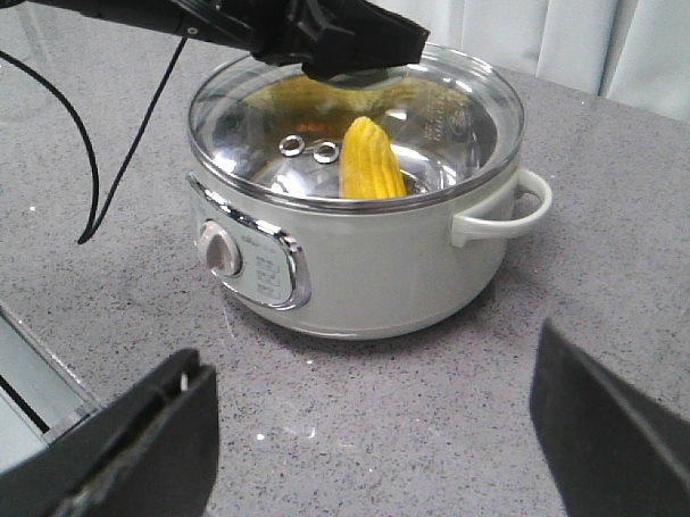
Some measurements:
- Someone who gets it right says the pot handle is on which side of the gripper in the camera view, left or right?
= right
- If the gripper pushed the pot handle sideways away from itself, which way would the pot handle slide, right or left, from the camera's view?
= right
